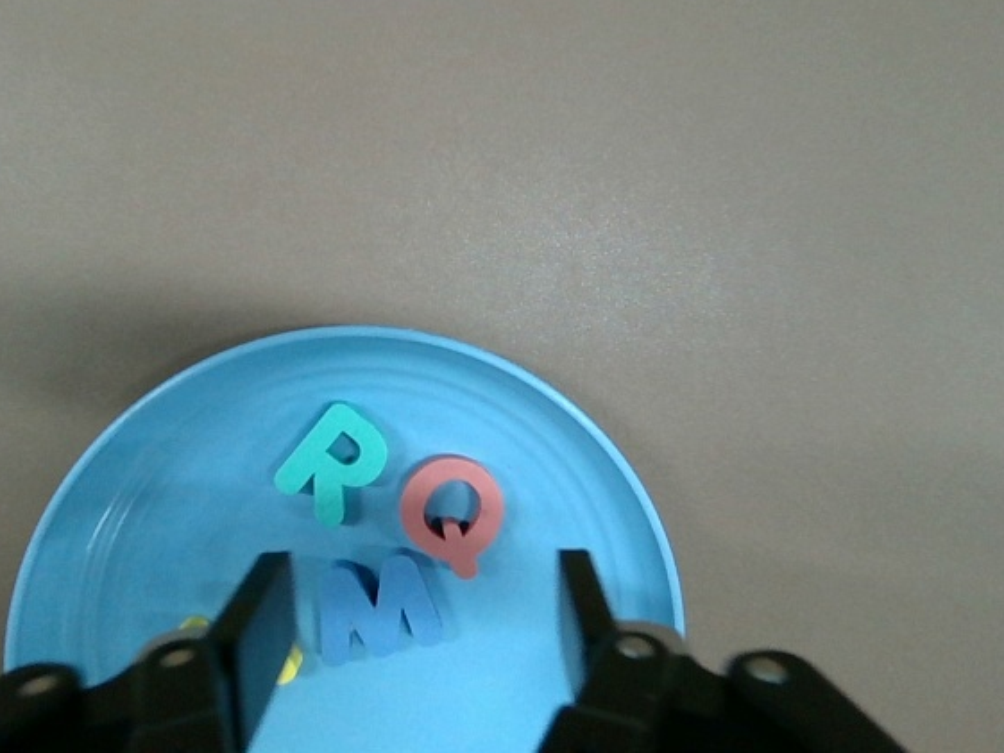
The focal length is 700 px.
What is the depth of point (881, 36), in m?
0.235
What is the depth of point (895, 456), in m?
0.240
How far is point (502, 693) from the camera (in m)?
0.224
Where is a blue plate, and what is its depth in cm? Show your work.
Position in the image: (163, 516)
Edges: (33, 540), (666, 540)
Size in pixels = 666 - 33 = 633 px
Real size ~ 18.2 cm
Depth = focal length * real size / size in pixels = 700 * 18.2 / 633 = 20.1 cm
